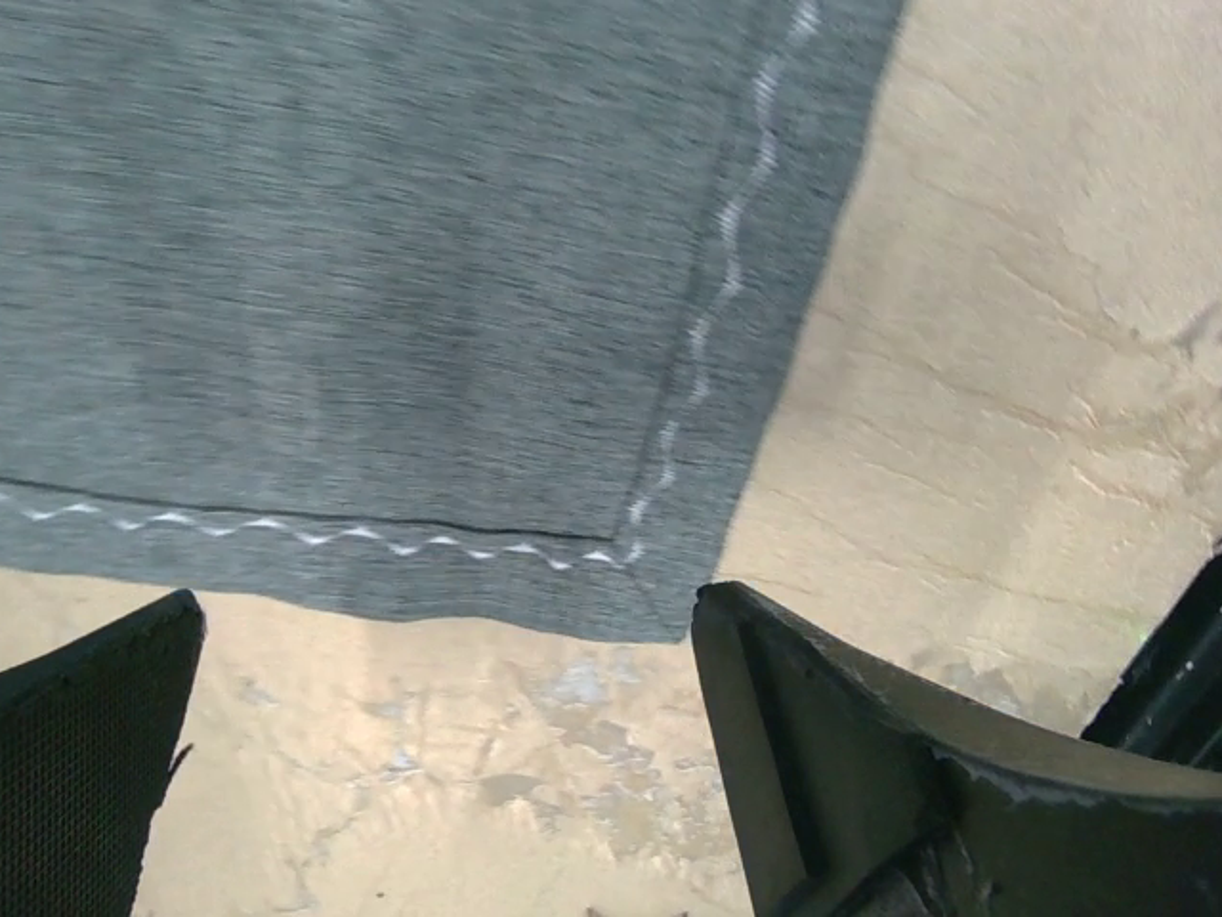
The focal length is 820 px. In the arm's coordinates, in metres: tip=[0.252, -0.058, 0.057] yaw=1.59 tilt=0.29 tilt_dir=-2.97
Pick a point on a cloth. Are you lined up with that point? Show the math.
Cloth: at (279, 300)
Where the gripper would land: (477, 468)
Error right in the image ≈ -0.040 m
Error up in the image ≈ 0.040 m
Image right, in the arm's axes = (cos(yaw), sin(yaw)) = (cos(1.59), sin(1.59)) = (-0.019, 1.000)
Image up, in the arm's axes = (-sin(yaw), cos(yaw)) = (-1.000, -0.019)
Move = error right × image right + error up × image up = -0.040 × (-0.019, 1.000) + 0.040 × (-1.000, -0.019) = (-0.039, -0.041) m
Goal = tip + move = (0.252, -0.058) + (-0.039, -0.041) = (0.213, -0.099) m
Distance to move = √((-0.039)² + (-0.041)²) = 0.057 m
Lined up (within 0.02 m)? 0.057 ≥ 0.02, so no
